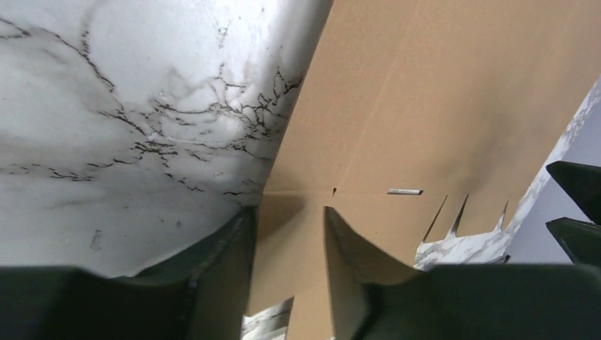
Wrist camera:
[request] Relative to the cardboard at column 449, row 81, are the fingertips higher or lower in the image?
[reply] lower
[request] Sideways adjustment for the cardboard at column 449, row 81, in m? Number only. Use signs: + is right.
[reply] 0.108
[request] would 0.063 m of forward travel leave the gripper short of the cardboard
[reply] yes
